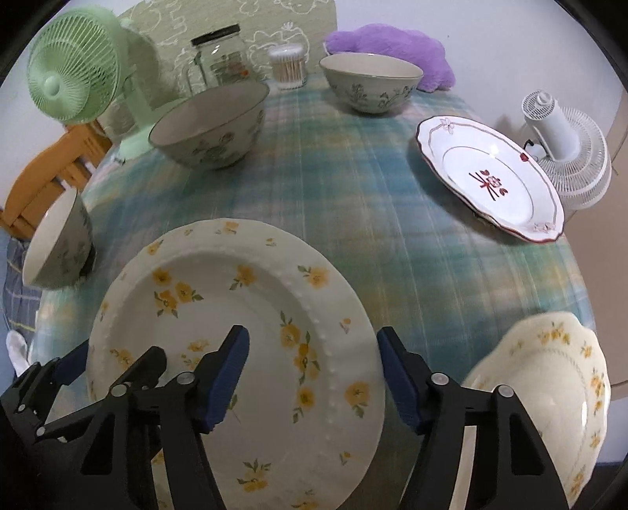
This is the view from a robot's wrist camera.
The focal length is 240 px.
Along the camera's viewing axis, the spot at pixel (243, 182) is 0.215 metres out.
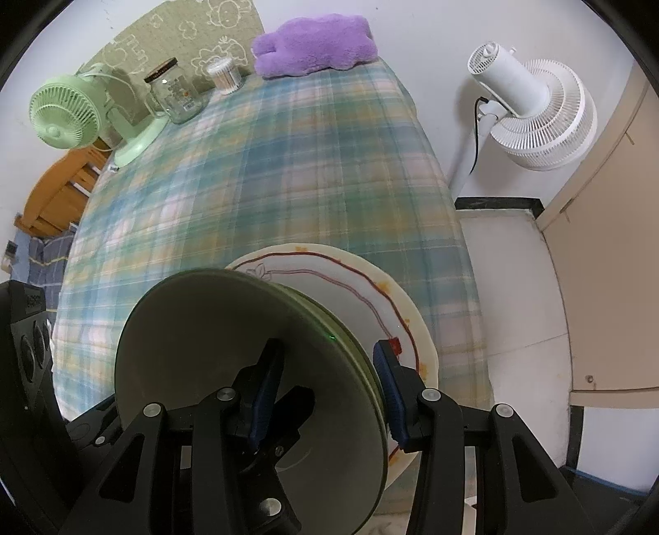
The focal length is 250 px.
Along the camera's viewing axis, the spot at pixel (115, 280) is 0.282 metres out.
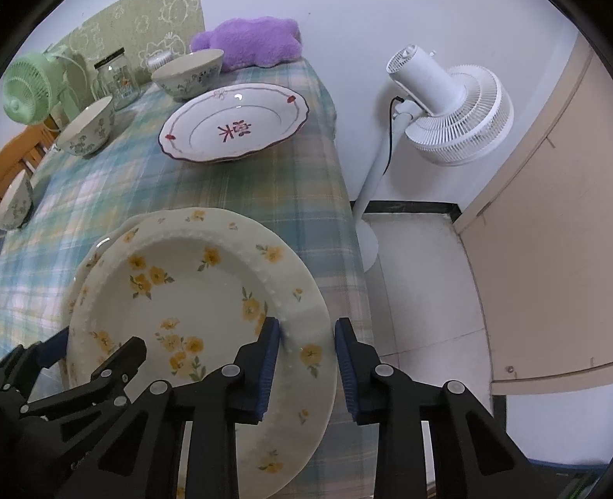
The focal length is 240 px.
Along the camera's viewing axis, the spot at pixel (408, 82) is 0.355 metres out.
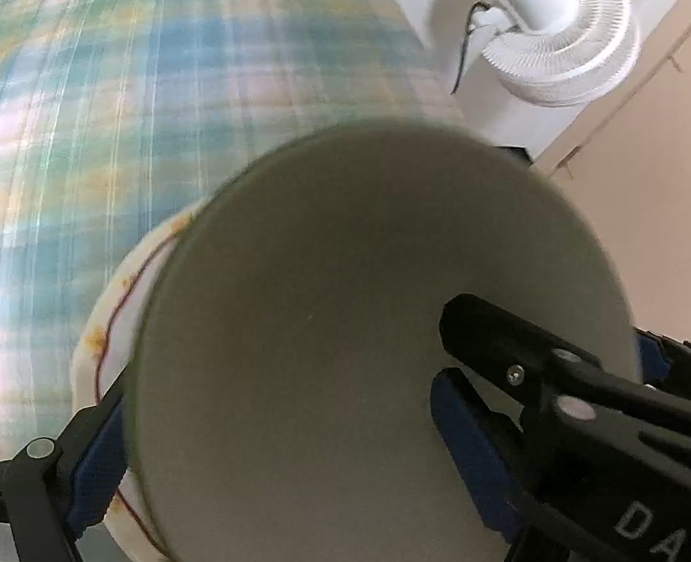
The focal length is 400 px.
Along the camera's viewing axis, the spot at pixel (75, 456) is 0.063 metres out.
